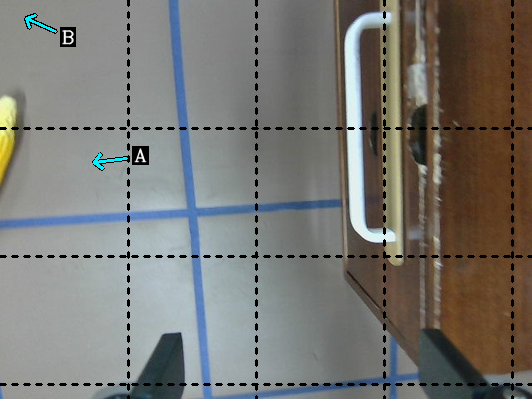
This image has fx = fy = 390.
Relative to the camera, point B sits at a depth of 347mm.
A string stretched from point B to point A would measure 140mm.
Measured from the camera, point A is 370mm away.
